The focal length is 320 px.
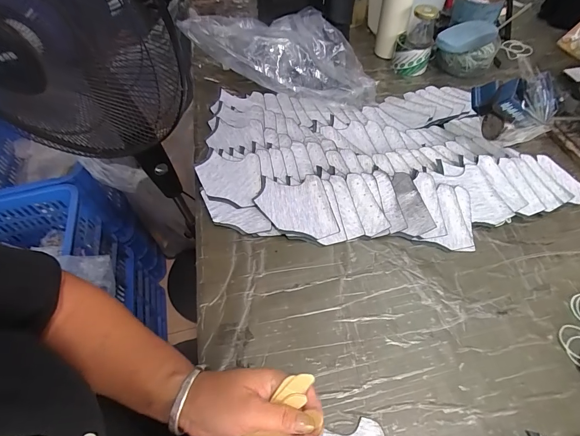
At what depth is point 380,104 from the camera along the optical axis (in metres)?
0.657

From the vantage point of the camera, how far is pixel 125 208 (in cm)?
105.1

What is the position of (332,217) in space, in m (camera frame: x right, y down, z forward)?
(0.065, -0.001, 0.487)

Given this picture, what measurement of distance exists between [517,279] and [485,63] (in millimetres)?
521

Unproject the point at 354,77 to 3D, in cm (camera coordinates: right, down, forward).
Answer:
(13.2, -28.4, 65.2)

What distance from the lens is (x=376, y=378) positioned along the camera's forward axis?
0.363 meters

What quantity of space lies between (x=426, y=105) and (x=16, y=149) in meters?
1.431

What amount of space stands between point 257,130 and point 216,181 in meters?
0.122

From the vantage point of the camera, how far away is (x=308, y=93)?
24.18 inches

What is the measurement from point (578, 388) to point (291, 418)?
329 mm

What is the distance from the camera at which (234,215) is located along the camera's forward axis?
0.500 m

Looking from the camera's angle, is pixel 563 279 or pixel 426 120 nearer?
pixel 563 279

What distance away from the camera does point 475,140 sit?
57.4cm

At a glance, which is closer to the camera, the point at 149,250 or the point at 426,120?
the point at 426,120

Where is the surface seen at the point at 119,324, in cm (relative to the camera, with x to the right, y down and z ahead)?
(-17.3, 10.8, 34.2)

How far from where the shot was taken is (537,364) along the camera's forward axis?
36.3cm

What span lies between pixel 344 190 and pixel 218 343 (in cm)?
27.5

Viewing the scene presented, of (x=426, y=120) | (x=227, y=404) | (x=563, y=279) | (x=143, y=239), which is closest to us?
(x=227, y=404)

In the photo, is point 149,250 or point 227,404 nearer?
point 227,404

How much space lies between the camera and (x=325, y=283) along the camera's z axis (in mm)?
436

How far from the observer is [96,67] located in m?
0.464

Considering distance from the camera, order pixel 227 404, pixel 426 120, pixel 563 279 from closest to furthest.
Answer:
pixel 227 404 < pixel 563 279 < pixel 426 120

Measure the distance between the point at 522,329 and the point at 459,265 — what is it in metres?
0.105
